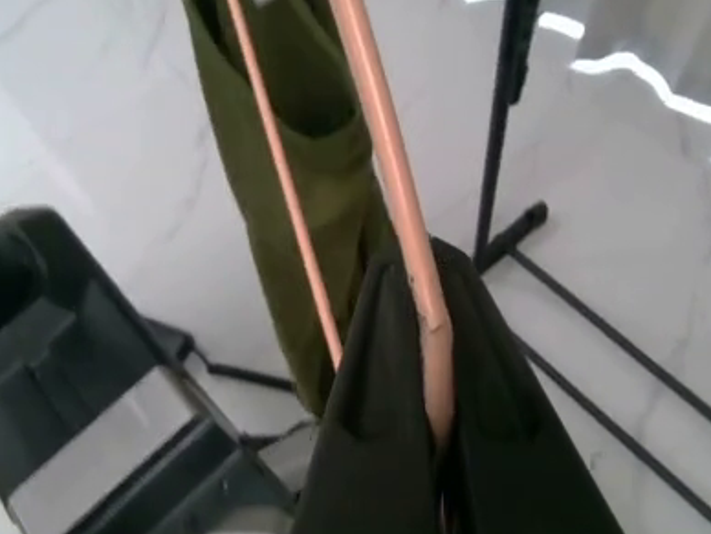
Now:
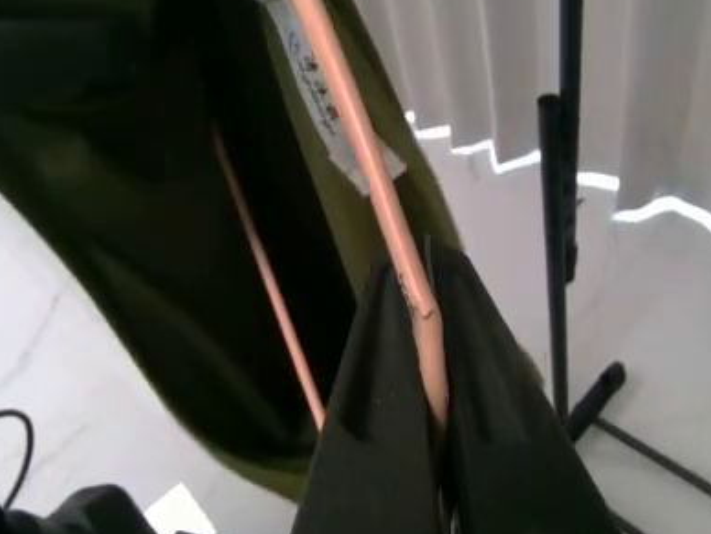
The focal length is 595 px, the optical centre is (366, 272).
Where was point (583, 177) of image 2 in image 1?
[547, 18]
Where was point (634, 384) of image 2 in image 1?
[554, 225]
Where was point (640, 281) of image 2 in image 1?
[581, 132]
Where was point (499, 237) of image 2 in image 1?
[455, 69]
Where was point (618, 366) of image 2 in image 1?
[543, 205]
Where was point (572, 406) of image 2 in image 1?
[493, 235]
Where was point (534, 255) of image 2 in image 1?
[486, 92]
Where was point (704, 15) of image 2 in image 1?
out of view
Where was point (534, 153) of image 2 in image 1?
out of view
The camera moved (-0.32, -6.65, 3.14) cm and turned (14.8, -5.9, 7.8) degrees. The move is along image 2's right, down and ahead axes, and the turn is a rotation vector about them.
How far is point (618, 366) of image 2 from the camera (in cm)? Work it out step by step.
Same point in image 1: (543, 205)
Lens distortion: small
With the camera's turn undone = (543, 205) rotated by (-14.8, 5.9, -7.8) degrees = (611, 331)
Disparity in y = 331 − 366 = -35 px
Pixels from centre = 331 − 272 = 59 px
Depth = (focal length × move down − pixels from centre × move ahead) / disparity = (595 × (-6.65) − 59 × 3.14) / (-35) = (-3956.75 − 185.26) / (-35) = -4142.01 / (-35) = 118.3 cm
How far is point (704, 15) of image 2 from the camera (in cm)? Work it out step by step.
Same point in image 1: out of view, so can't triangulate
Estimated depth ≈ 111.9 cm
